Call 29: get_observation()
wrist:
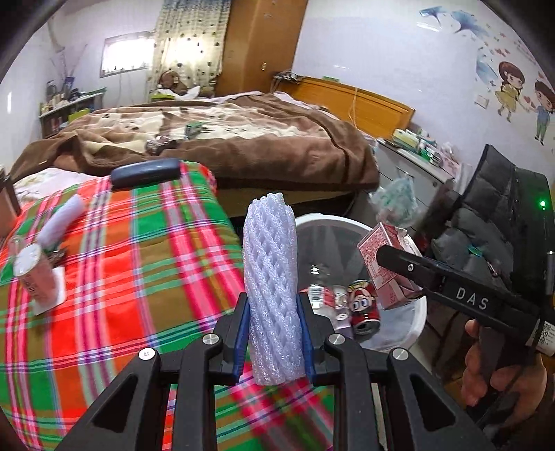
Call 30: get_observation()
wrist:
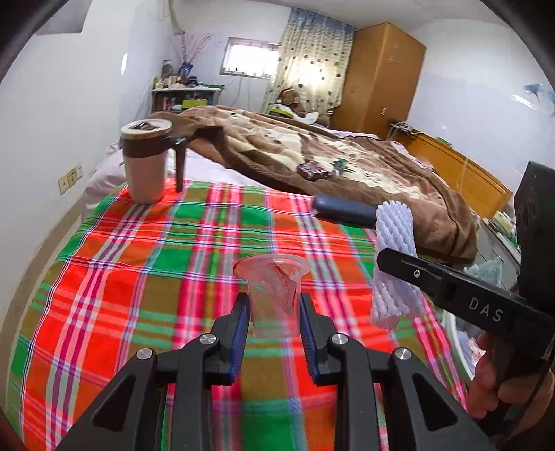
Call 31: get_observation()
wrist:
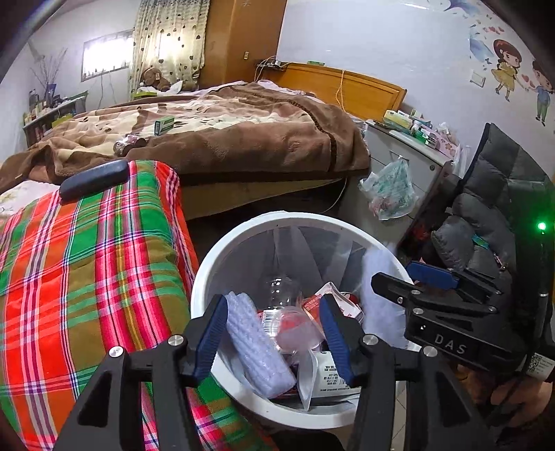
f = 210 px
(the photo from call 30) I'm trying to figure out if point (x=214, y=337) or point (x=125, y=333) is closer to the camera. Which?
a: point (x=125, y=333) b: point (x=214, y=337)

b

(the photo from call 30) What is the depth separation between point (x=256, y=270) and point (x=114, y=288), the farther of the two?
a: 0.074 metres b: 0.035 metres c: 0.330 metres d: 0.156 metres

a

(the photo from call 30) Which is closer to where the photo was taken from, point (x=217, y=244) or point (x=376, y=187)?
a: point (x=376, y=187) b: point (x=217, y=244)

b

